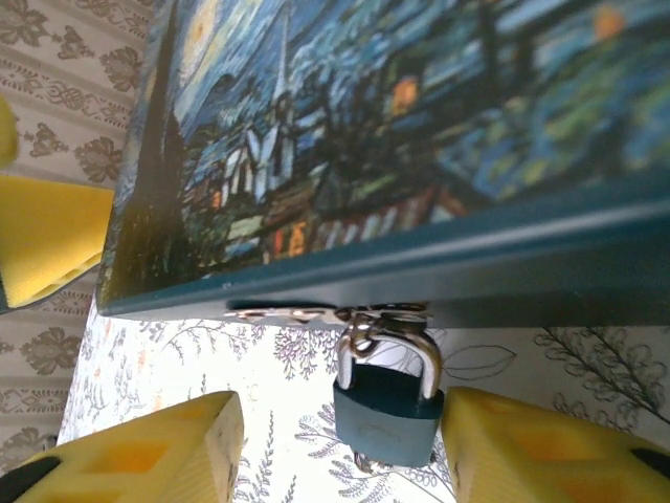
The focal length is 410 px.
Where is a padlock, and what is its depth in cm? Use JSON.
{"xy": [387, 408], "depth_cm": 8.5}
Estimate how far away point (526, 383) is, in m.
0.09
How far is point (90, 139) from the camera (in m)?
0.59
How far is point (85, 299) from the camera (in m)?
0.59
